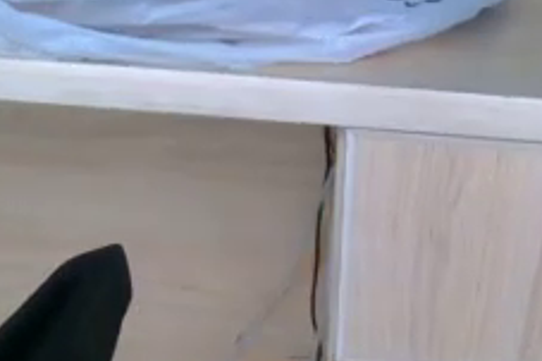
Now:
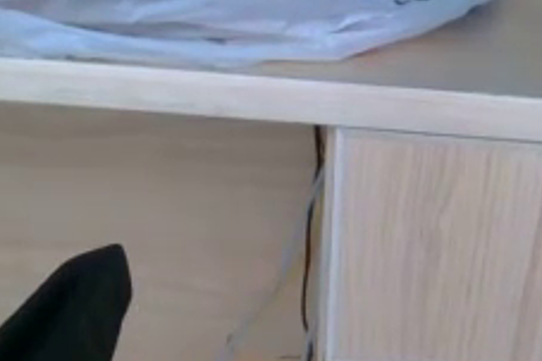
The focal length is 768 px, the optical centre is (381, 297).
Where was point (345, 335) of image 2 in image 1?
[354, 335]
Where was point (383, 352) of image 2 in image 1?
[392, 351]
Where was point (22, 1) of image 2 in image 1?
[39, 3]
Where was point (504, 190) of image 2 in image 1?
[513, 190]
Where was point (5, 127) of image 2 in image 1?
[18, 128]
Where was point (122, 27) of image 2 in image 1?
[137, 29]
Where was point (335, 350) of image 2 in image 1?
[344, 349]
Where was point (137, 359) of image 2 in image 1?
[147, 359]
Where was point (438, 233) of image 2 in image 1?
[447, 233]
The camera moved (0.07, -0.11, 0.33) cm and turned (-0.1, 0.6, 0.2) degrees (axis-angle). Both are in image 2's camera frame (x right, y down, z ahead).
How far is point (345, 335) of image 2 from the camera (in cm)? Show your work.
In image 1: (354, 335)
Lens distortion: small
Without the rotation = (354, 335) rotated by (0.1, -0.6, -0.2) degrees = (346, 334)
Parallax in x = 346 - 345 = 1 px, too small to triangulate
Depth by eye ≈ 39.5 cm
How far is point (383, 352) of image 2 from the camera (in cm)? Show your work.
In image 1: (392, 351)
Lens distortion: small
Without the rotation = (392, 351) rotated by (0.1, -0.6, -0.2) degrees = (384, 350)
Parallax in y = 350 - 352 = -2 px, too small to triangulate
Depth by eye ≈ 40.1 cm
